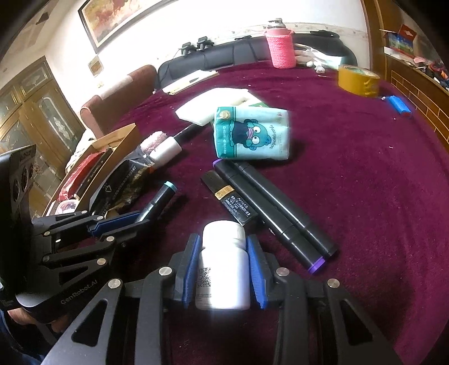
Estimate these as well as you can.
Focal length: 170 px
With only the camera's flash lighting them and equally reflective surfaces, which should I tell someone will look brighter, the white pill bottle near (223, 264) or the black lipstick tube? the white pill bottle
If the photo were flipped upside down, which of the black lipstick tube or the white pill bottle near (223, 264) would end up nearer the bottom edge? the black lipstick tube
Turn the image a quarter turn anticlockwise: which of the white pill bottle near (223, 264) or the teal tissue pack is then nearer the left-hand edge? the teal tissue pack
